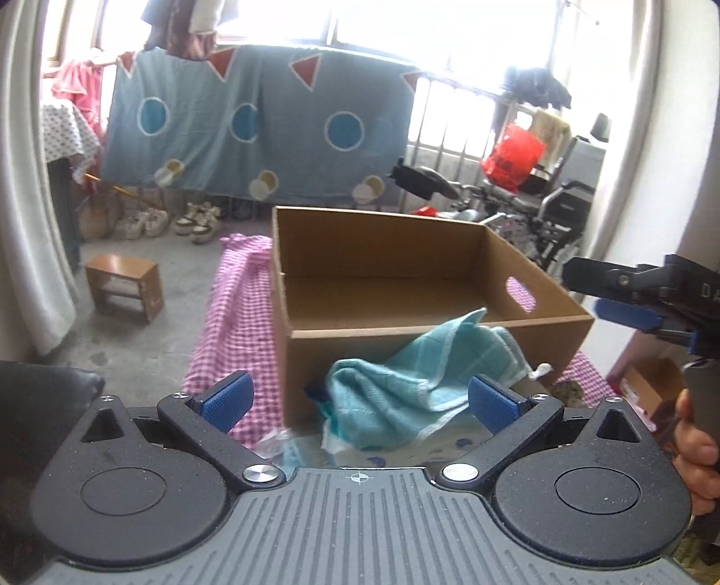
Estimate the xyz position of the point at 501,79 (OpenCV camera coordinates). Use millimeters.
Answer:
(667, -1036, 1264)

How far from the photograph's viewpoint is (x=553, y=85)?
1129 millimetres

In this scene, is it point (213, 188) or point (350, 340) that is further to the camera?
point (213, 188)

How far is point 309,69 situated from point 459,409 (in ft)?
5.50

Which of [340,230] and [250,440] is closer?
[250,440]

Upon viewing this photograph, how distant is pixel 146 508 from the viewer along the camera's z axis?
0.04 m

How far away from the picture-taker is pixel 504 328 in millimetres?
266

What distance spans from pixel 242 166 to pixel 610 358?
181.8 centimetres

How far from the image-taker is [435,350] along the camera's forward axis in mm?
242

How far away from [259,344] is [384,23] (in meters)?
1.93

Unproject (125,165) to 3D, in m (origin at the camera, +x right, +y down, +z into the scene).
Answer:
(-1.268, -0.709, 1.392)

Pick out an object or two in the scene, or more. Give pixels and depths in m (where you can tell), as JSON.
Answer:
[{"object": "empty open cardboard box", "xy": [405, 288], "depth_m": 0.526}, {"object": "crumpled teal cloth", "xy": [419, 383], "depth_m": 0.195}, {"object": "black chair seat", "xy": [36, 383]}, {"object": "small wooden stool", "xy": [124, 286], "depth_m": 0.964}, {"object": "pink checked tablecloth", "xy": [234, 315], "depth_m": 0.394}, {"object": "blue patterned sheet", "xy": [252, 131], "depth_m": 1.471}]

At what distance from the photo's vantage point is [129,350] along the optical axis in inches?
33.54

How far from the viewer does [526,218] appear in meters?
1.19

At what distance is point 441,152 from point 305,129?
2.497ft

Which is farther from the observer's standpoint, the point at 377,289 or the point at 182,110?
the point at 182,110

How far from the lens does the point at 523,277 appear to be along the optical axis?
465mm

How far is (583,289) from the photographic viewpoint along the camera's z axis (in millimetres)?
148
